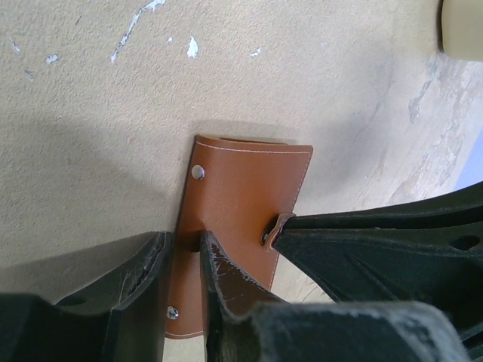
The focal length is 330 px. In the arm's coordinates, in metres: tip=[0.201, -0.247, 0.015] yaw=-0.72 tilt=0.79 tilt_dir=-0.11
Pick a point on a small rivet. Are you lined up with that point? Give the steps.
Small rivet: pixel (198, 173)
Spot straight below the gripper: (181, 236)
Error right in the picture ≈ 0.010 m
Error up in the picture ≈ 0.028 m
Picture right, in the arm's axes = (cos(yaw), sin(yaw)) = (cos(-0.72), sin(-0.72)) = (0.752, -0.659)
Picture up, in the arm's axes = (-sin(yaw), cos(yaw)) = (0.659, 0.752)
Move = error right × picture right + error up × picture up = 0.010 × (0.752, -0.659) + 0.028 × (0.659, 0.752) = (0.026, 0.014) m
Target = tip + move = (0.201, -0.247) + (0.026, 0.014) = (0.227, -0.233) m
Distance to move = √(0.026² + 0.014²) = 0.030 m
Lined up (within 0.02 m)? 0.030 ≥ 0.02, so no
